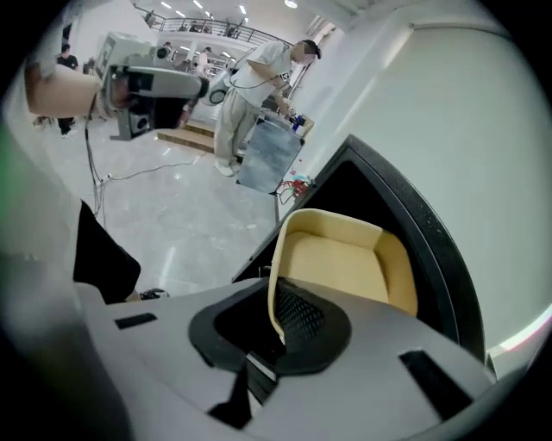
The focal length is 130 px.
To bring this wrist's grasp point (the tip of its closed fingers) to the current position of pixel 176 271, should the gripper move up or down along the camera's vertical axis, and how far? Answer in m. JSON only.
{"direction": "down", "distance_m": 0.343}

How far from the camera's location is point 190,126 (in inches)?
66.78

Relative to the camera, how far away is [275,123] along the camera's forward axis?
1148 millimetres

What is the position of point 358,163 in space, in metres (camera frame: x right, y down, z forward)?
(0.118, -0.076, 0.158)

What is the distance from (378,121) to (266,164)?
1.16m

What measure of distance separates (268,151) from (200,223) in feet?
3.27

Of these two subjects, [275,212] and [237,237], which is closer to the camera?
[237,237]

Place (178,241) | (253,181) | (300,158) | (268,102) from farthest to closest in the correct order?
(268,102), (253,181), (300,158), (178,241)

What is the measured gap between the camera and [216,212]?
1218 millimetres

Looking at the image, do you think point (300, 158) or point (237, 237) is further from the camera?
point (300, 158)

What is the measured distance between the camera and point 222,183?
4.898 feet

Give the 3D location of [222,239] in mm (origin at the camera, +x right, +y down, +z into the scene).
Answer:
(-459, 197, 1090)

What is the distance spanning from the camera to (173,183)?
1.17 metres

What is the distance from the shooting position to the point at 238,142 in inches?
53.58

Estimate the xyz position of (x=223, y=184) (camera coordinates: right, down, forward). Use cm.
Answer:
(-62.2, -38.9, 149.3)

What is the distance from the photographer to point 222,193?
139.8 cm

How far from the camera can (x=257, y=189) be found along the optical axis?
1.68m

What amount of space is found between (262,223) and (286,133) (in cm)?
97.1

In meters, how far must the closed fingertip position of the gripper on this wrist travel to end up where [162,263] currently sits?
1.07

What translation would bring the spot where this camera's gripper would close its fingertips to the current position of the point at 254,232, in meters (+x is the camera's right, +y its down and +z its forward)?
(-0.204, 0.101, 1.173)

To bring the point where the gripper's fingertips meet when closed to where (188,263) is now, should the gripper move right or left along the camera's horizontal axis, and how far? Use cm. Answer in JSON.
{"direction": "left", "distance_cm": 64.3}

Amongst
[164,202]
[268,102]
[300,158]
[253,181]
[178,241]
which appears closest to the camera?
[178,241]

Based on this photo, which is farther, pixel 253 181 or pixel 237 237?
pixel 253 181

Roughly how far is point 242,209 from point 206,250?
1.921 feet

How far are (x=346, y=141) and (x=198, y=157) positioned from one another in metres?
1.99

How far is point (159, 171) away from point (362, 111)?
7.119 feet

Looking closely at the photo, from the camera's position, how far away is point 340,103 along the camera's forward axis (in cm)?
90.1
